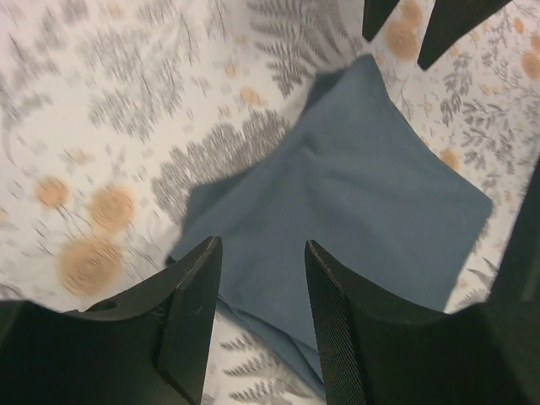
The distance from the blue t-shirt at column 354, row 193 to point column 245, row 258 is 10.3 cm.
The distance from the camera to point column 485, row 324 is 3.2 cm.
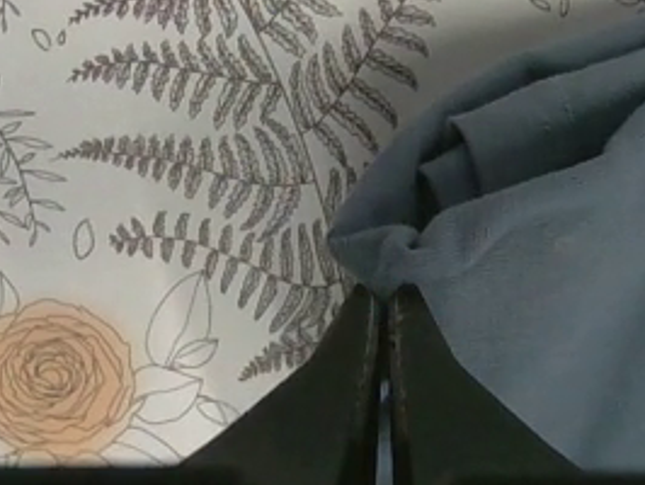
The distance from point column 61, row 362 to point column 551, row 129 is 12.7 cm.
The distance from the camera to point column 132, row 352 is 23.3 cm.
